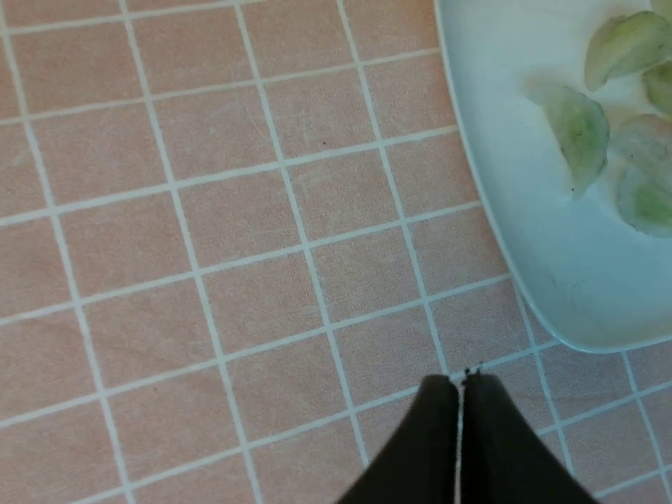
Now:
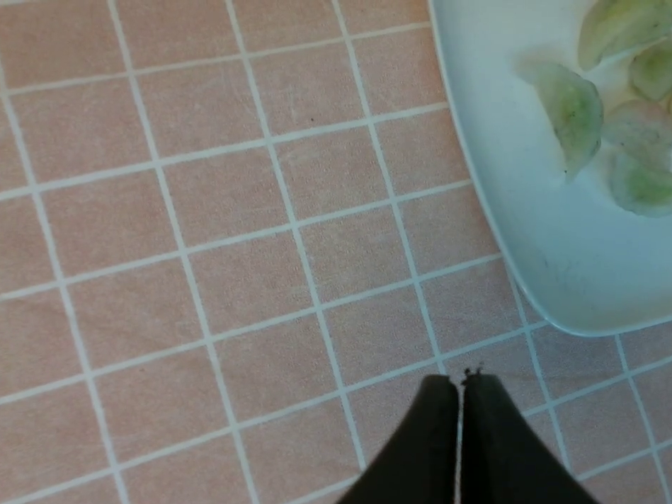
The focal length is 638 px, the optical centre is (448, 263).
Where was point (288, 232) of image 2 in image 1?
[300, 253]
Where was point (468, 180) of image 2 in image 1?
[477, 200]
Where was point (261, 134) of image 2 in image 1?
[274, 157]
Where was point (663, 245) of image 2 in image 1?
[671, 266]
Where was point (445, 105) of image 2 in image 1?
[454, 126]
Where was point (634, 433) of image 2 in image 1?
[643, 454]
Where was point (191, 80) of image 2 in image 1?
[206, 105]
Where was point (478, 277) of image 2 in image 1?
[486, 297]
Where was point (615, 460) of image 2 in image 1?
[625, 481]
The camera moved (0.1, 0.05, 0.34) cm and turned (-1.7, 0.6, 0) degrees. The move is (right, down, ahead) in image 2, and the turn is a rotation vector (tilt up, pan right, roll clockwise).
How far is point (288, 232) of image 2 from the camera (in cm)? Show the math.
In image 1: (300, 253)
Lens distortion: small
Without the rotation = (300, 253) rotated by (1.7, -0.6, 0) degrees = (293, 234)
Disparity in x = 293 − 288 = 5 px, too small to triangulate
Estimated depth ≈ 28.8 cm
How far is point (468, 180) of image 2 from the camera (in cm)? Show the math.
In image 1: (477, 200)
Lens distortion: small
Without the rotation = (477, 200) rotated by (1.7, -0.6, 0) degrees = (470, 181)
Disparity in x = 470 − 468 = 2 px, too small to triangulate
Estimated depth ≈ 31.6 cm
